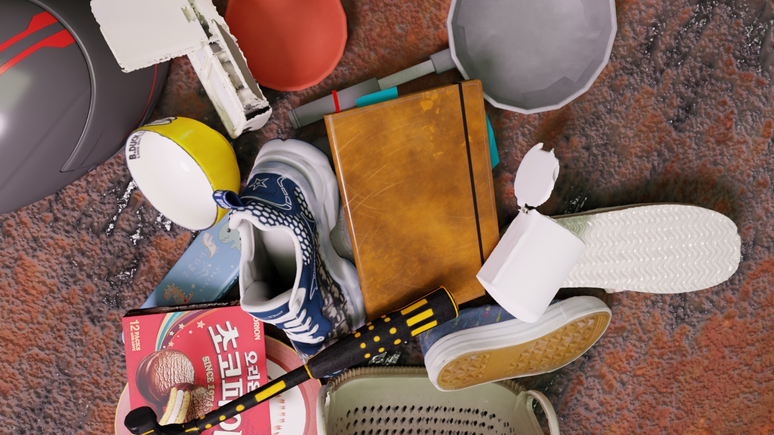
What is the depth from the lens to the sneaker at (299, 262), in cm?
53.9
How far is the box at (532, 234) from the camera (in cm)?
56.7
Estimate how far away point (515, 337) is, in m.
0.594
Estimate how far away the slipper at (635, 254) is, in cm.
63.4
